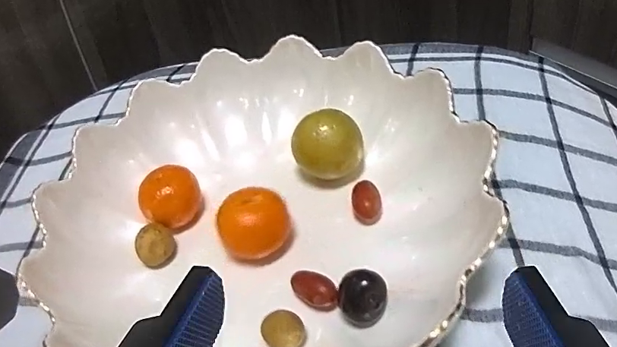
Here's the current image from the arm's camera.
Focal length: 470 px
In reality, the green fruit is 0.049 meters wide.
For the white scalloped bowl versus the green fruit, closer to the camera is the green fruit.
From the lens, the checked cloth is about 0.287 meters away.
